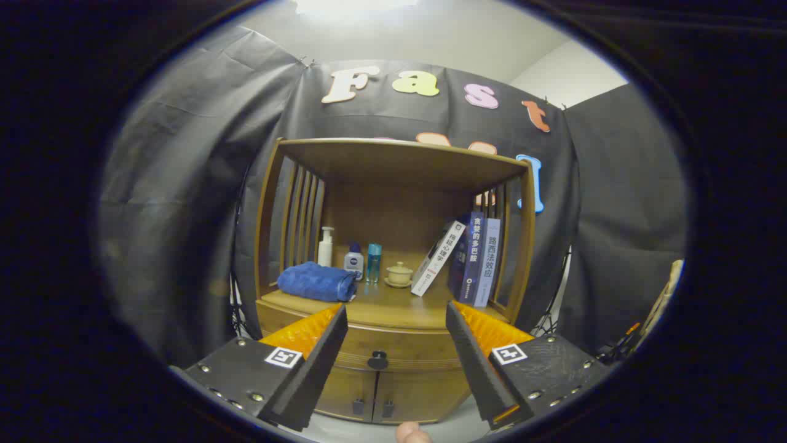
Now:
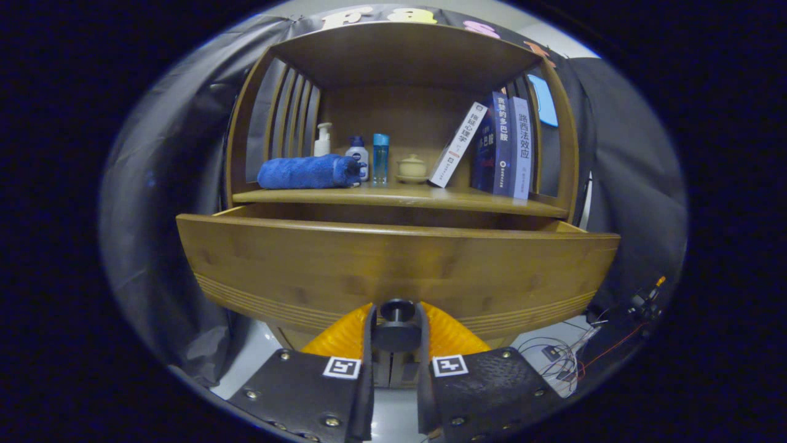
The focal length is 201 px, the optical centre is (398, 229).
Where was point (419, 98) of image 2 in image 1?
[411, 202]
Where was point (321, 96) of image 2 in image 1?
[325, 189]
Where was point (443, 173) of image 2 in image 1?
[421, 286]
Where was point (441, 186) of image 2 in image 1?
[420, 295]
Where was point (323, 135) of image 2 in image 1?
[326, 237]
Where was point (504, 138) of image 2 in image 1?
[473, 259]
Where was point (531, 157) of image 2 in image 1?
[493, 273]
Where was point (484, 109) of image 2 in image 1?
[462, 228]
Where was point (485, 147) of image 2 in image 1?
[459, 261]
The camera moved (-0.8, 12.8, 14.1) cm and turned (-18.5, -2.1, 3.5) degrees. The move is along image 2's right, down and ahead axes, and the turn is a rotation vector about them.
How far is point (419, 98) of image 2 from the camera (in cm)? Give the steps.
Match in image 1: (411, 202)
Lens distortion: too large to triangulate
Depth: about 48.5 cm
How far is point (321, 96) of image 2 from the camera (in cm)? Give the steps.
Match in image 1: (325, 189)
Lens distortion: too large to triangulate
Depth: about 46.7 cm
